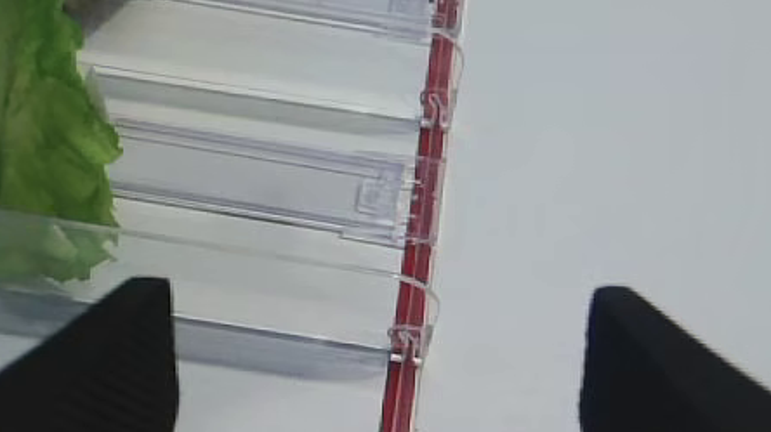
tool tip to the bright green ruffled lettuce leaf along axis (centimetres) ... 15.2
claw alignment to the red strip (centimetres; count right and down as positive) ... [+0.4, +11.6]
the bright green ruffled lettuce leaf left or right of hand ... left
